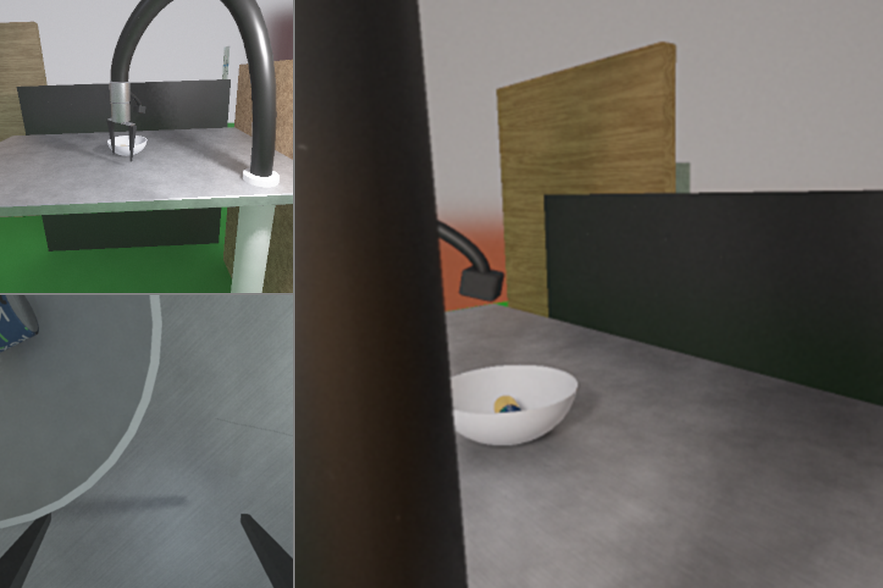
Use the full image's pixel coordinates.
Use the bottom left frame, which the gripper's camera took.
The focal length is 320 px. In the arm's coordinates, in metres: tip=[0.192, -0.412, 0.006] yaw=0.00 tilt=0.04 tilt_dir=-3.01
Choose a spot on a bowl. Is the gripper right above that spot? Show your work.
Bowl: pixel (24, 396)
Going straight down, the gripper lands at: (147, 494)
Gap right in the image ≈ -0.062 m
Gap up in the image ≈ 0.053 m
Image right, in the arm's axes = (cos(yaw), sin(yaw)) = (cos(0.00), sin(0.00)) = (1.000, 0.000)
Image up, in the arm's axes = (-sin(yaw), cos(yaw)) = (0.000, 1.000)
Move = gap right × image right + gap up × image up = -0.062 × (1.000, 0.000) + 0.053 × (0.000, 1.000) = (-0.062, 0.053) m
Target = tip + move = (0.192, -0.412) + (-0.062, 0.053) = (0.130, -0.359) m
Distance to move = √((-0.062)² + 0.053²) = 0.082 m
Lined up (within 0.02 m)? 0.082 ≥ 0.02, so no
